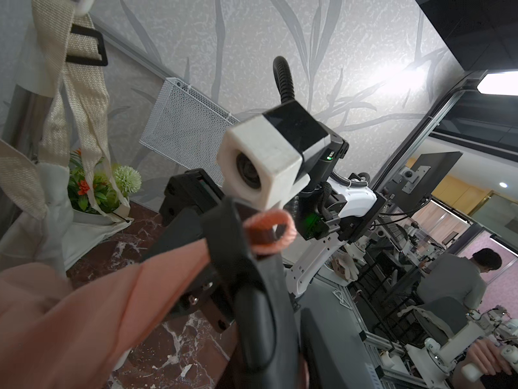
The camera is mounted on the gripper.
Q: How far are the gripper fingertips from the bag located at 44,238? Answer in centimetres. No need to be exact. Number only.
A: 24
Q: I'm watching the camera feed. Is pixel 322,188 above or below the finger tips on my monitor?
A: above
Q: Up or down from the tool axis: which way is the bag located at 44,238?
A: down
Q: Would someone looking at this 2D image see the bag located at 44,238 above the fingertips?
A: yes
